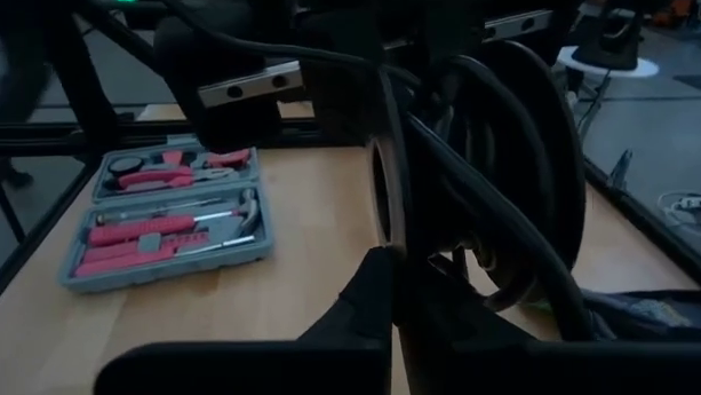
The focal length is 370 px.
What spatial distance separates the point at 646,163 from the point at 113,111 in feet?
9.129

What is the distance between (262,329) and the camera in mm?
343

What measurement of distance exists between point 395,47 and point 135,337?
1.085 feet

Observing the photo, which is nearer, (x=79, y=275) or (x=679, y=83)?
(x=79, y=275)

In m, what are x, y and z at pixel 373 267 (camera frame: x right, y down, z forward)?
(0.006, 0.017, 0.090)

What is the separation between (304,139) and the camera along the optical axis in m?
0.606

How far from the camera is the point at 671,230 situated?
17.59 inches

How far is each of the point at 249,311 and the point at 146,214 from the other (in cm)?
18.5

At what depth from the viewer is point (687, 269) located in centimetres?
41.2

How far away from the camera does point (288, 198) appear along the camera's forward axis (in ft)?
1.639

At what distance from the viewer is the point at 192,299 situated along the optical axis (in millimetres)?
366

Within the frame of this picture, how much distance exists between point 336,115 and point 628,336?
311 mm

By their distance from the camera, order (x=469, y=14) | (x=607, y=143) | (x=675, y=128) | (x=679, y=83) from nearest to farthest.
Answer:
1. (x=469, y=14)
2. (x=607, y=143)
3. (x=675, y=128)
4. (x=679, y=83)

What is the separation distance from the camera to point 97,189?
0.467 meters

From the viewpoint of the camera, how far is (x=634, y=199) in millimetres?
498

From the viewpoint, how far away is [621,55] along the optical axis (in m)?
1.532

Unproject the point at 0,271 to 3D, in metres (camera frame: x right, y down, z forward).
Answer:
(-0.359, 0.076, 0.385)

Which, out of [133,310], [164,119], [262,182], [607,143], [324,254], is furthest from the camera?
[607,143]

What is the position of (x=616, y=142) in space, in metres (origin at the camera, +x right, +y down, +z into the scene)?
(1.805, -0.372, 2.460)

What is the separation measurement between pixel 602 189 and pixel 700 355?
1.977ft

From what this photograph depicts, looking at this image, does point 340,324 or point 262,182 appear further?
point 262,182

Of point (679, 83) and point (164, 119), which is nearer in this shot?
point (164, 119)

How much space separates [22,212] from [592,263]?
0.723 metres
